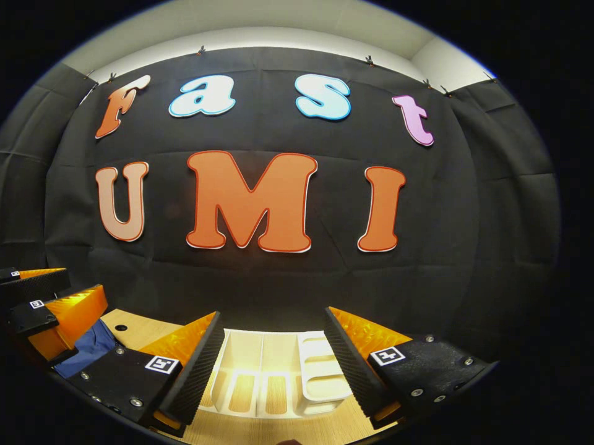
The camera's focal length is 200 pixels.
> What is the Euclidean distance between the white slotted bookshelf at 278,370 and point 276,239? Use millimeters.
It comes to 389mm.
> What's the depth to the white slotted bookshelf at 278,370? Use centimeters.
That's 35.4cm.
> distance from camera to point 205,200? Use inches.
The camera is 18.2in from point 205,200.
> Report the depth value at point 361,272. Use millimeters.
It's roughly 544mm from the lens.
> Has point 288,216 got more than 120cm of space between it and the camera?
no
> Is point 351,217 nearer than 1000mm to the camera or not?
yes
